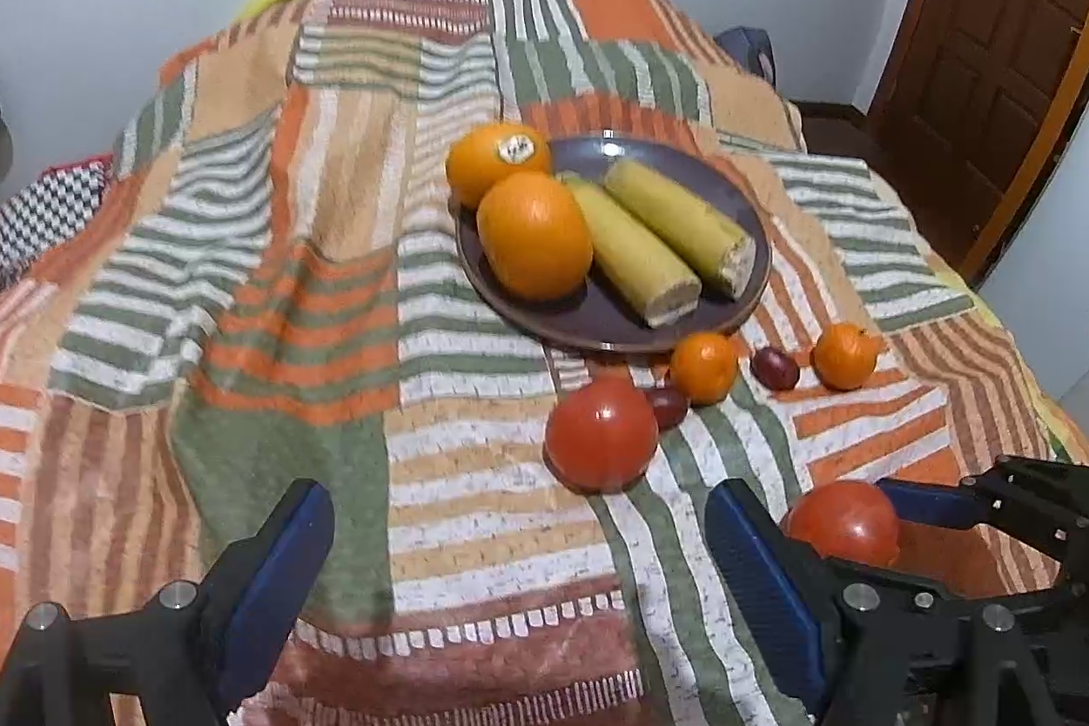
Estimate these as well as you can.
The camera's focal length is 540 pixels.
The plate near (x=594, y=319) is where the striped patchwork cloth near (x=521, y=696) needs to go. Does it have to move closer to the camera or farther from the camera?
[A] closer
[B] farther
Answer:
B
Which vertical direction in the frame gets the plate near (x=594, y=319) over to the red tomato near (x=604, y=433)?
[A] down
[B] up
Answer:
A
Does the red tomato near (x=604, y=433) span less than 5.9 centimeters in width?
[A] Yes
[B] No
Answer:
A
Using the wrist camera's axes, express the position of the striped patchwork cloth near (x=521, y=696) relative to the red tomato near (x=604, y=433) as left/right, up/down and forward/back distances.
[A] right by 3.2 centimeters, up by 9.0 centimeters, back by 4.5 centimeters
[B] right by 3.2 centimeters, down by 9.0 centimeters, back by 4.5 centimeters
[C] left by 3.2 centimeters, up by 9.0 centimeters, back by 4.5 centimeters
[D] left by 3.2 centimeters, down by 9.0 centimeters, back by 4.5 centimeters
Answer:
D
